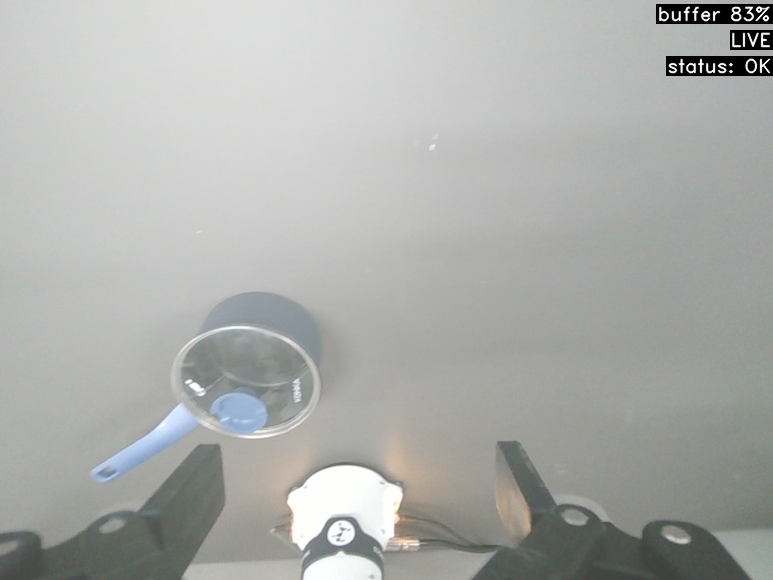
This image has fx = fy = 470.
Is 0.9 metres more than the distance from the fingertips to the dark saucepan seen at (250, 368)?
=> yes
